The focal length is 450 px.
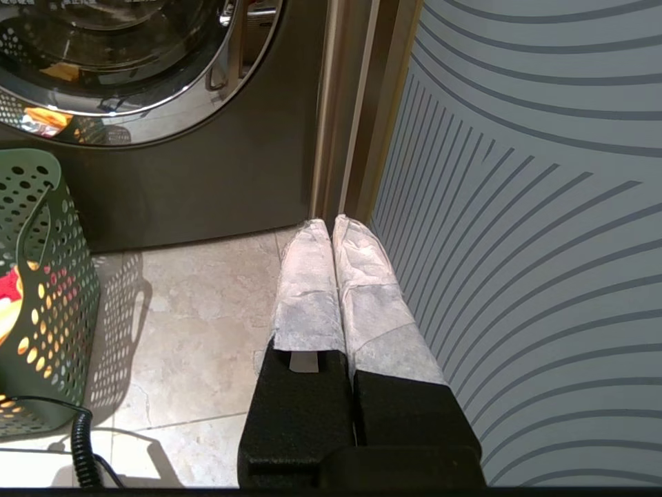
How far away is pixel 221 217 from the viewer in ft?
3.042

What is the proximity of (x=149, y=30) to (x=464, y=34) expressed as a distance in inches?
19.85

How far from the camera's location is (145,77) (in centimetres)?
65.6

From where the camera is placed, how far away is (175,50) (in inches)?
25.06

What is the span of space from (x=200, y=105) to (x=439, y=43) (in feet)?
1.619

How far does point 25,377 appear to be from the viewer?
55.8cm

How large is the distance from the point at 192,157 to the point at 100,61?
21.6cm

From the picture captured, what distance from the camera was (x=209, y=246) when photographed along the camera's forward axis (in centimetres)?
98.6

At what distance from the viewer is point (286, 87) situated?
73.6cm

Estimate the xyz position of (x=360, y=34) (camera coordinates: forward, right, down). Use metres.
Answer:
(0.260, 0.016, -0.124)

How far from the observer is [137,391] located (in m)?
0.768

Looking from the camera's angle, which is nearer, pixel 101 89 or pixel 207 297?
pixel 101 89

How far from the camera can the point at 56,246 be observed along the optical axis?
0.640m

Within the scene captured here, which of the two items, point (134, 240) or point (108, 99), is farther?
point (134, 240)

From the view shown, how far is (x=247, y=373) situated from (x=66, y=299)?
33.5 centimetres

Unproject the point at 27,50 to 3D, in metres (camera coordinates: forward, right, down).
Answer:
(0.582, -0.423, -0.277)
